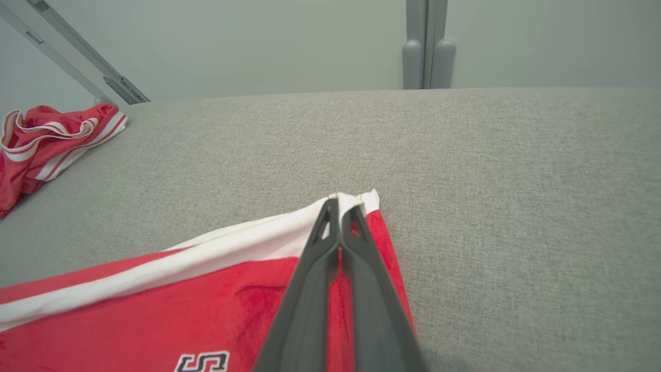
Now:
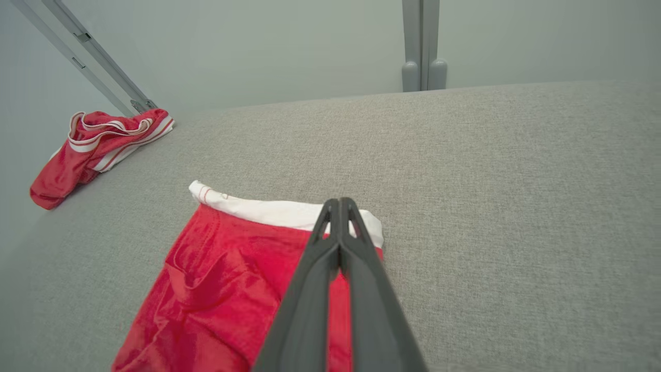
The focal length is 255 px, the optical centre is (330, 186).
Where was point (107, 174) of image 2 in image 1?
[54, 183]
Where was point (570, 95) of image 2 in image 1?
[615, 117]
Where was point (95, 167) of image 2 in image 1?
[37, 176]
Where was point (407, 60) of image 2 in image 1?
[408, 38]
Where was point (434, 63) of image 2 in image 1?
[440, 43]
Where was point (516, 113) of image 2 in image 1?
[543, 141]
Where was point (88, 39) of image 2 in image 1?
[46, 8]
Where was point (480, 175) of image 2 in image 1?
[491, 240]
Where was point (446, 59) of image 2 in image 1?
[454, 39]
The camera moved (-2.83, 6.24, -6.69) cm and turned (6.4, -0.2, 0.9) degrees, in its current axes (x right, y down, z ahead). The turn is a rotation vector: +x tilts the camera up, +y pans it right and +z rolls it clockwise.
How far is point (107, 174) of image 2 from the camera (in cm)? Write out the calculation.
Match in image 1: (54, 183)
Lens distortion: too large to triangulate
Estimated depth ≈ 41.9 cm
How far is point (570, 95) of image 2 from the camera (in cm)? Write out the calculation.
Match in image 1: (615, 117)
Lens distortion: too large to triangulate
Estimated depth ≈ 27.3 cm
